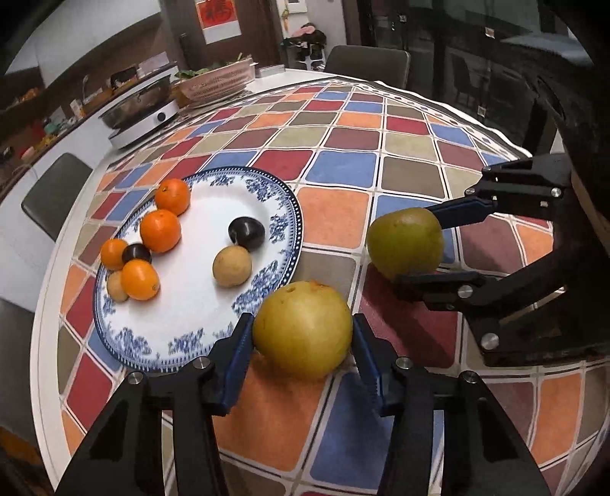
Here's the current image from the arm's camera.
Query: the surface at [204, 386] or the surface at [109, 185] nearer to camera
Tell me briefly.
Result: The surface at [204, 386] is nearer the lens.
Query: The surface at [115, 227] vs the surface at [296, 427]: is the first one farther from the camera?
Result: yes
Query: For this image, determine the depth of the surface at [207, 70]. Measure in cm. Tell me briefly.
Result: Roughly 54.7 centimeters.
